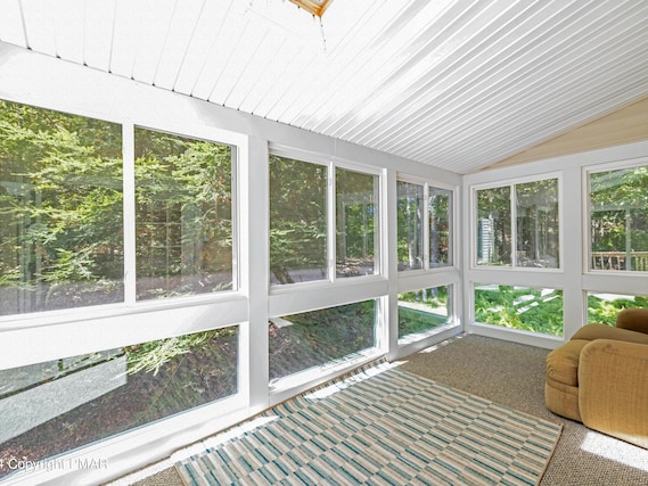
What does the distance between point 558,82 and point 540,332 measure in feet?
9.73

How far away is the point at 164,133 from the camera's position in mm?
2164

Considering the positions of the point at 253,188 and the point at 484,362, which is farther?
the point at 484,362

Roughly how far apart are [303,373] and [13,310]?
6.92 ft

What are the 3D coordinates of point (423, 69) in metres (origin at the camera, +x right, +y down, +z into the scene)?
(0.71, -1.23, 2.14)

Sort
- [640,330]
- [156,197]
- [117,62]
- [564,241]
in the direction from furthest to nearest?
[564,241] > [640,330] > [156,197] > [117,62]

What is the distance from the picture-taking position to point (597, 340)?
6.93 feet

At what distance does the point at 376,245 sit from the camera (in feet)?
11.6

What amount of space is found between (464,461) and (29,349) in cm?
259

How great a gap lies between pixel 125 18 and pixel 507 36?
7.22 feet

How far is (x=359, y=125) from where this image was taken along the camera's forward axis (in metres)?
2.82

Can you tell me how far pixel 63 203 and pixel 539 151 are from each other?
15.8ft

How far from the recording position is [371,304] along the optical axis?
11.4 ft

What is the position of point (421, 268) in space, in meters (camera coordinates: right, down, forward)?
(1.32, 0.34, 4.04)

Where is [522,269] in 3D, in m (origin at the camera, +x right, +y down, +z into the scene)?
(2.65, 0.35, 4.00)

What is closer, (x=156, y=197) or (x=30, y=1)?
(x=30, y=1)

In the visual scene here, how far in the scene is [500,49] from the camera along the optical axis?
203cm

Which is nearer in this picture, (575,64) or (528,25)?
(528,25)

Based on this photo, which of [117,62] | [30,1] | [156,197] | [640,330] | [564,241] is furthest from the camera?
[564,241]

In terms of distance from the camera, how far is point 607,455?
6.20ft

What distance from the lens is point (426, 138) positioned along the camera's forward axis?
3265mm

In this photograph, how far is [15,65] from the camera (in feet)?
5.24

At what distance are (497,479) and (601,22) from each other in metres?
2.91
